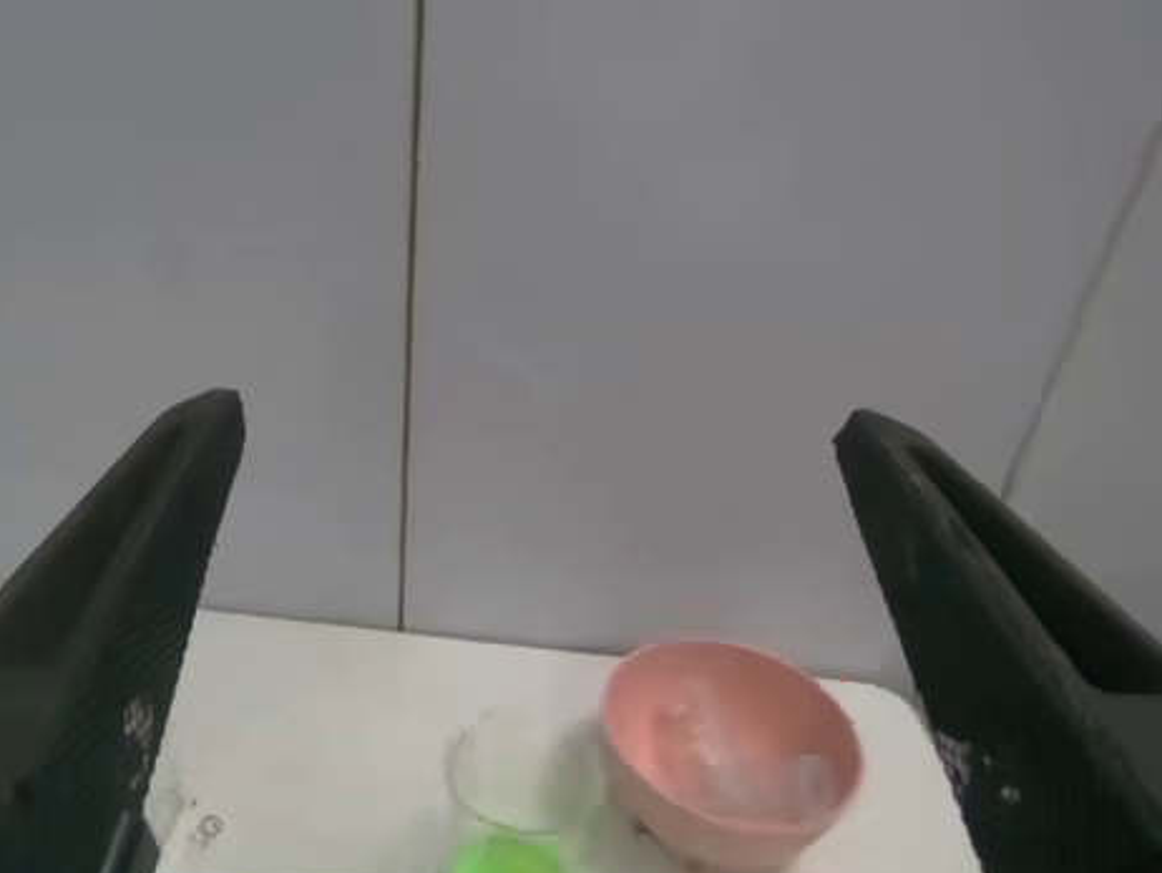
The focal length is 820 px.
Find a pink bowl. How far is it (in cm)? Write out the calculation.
Pixel: (775, 725)
Edges: (609, 756), (861, 756)
Span in the image = 861 - 609 = 252 px
True span: about 14.8 cm
Depth = focal length * true span / span in the image = 820 * 14.8 / 252 = 48.2 cm
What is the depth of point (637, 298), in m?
0.501
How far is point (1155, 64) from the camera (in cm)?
42.1
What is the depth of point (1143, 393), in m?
0.498
